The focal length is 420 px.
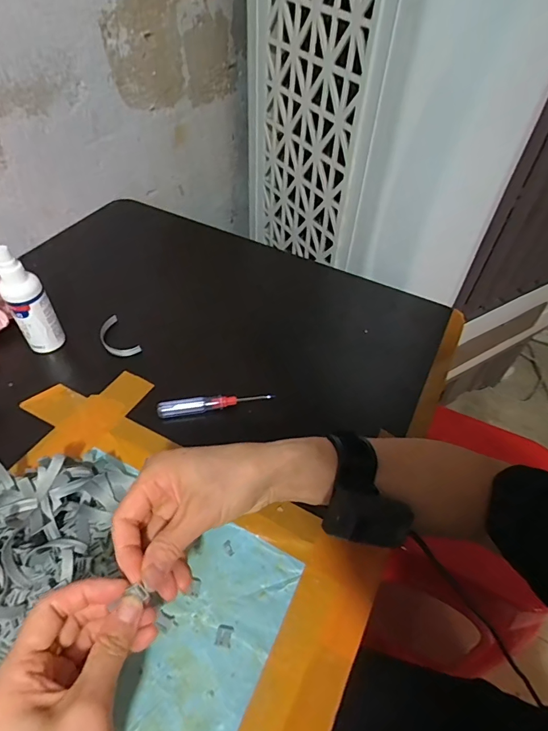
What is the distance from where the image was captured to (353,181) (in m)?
0.663

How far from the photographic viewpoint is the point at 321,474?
1.086 ft

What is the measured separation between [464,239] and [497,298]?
39.5cm

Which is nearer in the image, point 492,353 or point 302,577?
point 302,577

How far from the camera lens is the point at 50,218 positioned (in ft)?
2.074

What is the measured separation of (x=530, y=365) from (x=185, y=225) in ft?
4.174

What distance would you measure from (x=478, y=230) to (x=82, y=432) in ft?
1.970

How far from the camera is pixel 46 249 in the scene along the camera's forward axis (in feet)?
2.060

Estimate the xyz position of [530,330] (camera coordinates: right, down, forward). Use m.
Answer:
(0.684, -0.093, 1.129)

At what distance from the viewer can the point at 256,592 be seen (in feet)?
1.104

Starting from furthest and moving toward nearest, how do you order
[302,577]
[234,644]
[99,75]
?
1. [99,75]
2. [302,577]
3. [234,644]

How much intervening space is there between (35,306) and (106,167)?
1.202 ft

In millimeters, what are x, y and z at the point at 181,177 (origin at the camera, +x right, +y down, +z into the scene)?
(-190, -387, 870)

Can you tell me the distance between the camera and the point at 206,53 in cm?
79.4

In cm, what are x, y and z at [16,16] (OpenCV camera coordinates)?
(-30.4, -41.1, 49.8)

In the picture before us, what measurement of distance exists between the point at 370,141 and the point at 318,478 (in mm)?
500

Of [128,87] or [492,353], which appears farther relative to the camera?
[492,353]

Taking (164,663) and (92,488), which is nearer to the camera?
(164,663)

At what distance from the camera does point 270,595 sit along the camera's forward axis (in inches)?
13.20

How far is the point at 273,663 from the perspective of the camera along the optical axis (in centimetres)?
30.5

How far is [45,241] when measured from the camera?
0.632 metres

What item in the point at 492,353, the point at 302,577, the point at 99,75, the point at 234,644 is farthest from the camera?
the point at 492,353

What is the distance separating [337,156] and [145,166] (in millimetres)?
354
